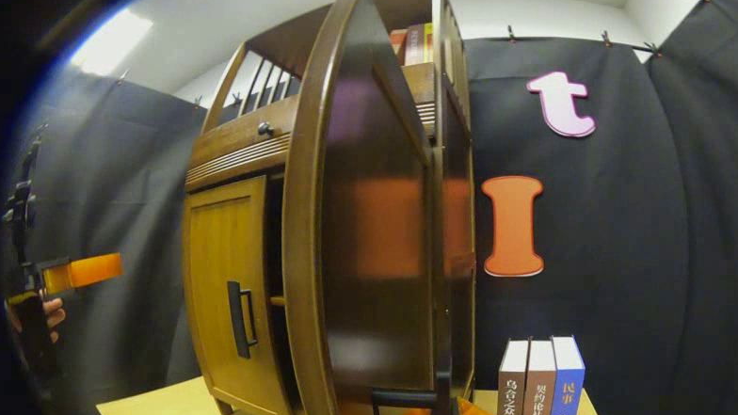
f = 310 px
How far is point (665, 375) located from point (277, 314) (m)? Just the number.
1.048
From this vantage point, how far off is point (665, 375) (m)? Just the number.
0.399
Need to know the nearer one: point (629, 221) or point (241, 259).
point (241, 259)
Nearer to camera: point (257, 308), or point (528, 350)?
point (528, 350)
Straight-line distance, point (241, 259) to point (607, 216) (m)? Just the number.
0.878
